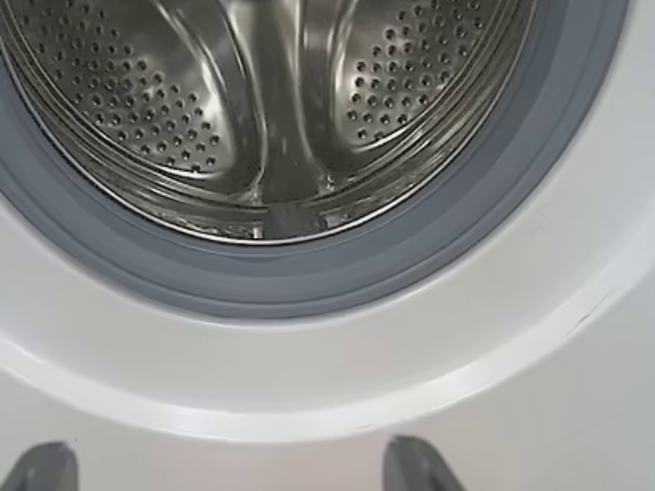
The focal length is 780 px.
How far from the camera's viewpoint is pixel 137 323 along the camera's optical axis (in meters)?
0.493

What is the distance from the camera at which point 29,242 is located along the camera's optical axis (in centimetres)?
46.0

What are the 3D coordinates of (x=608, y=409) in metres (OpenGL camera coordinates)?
(0.174, -0.103, -0.493)

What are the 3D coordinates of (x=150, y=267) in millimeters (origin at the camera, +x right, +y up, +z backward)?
(-110, -13, -478)

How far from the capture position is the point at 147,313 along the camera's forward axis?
1.612ft

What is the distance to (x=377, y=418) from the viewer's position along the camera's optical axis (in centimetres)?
50.9

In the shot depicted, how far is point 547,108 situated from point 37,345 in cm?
33.7

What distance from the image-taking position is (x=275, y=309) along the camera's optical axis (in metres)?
0.495

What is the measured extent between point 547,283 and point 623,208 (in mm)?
58

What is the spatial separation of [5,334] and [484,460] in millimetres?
327

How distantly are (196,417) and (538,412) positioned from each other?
0.224 meters

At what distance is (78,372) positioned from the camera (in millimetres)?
504

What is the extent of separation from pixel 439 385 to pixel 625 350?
0.112 meters

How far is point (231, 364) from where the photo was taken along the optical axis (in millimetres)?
506

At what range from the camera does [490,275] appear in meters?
0.484

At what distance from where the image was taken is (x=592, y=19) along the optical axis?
0.420 metres

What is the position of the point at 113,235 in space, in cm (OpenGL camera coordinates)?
(-13.0, 0.6, -46.8)

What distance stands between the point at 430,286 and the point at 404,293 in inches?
0.62
